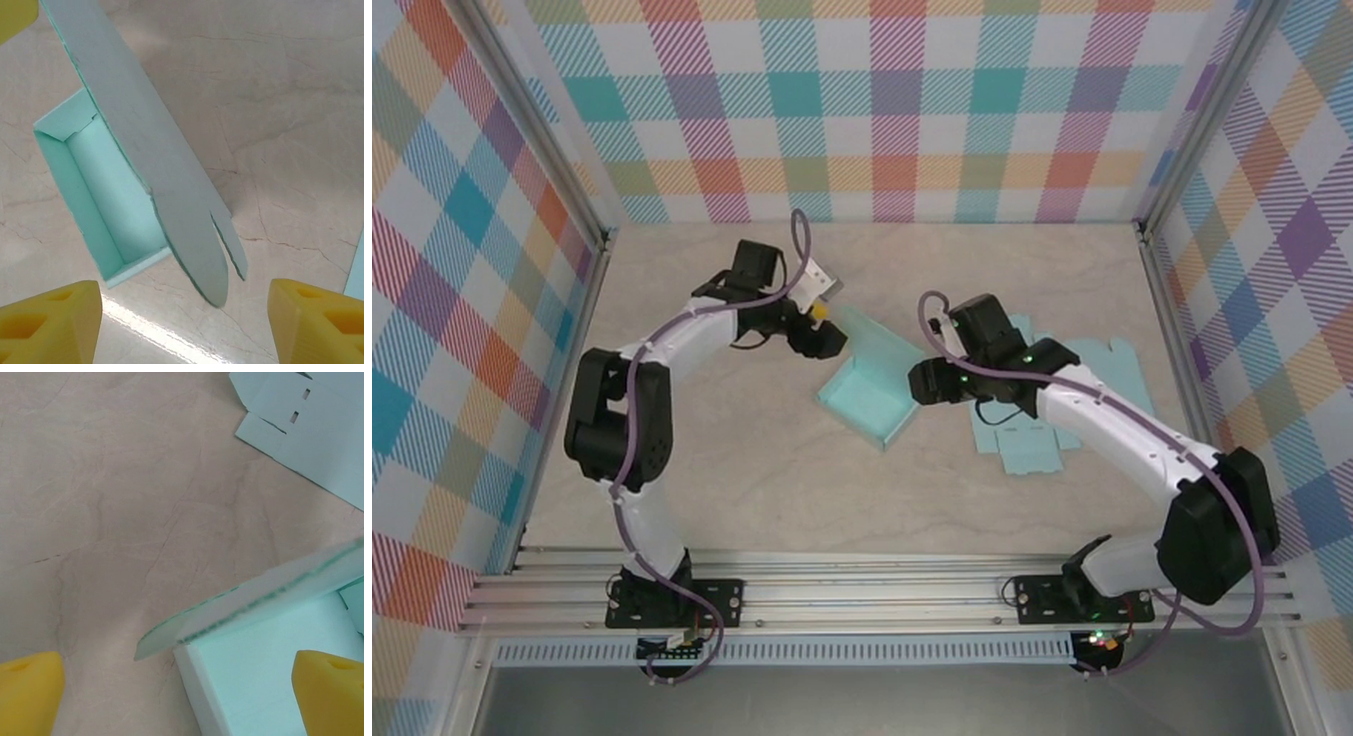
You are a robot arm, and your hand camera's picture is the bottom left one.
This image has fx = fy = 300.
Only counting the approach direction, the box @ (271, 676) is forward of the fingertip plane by 8.2 centimeters.
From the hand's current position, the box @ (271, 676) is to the right.
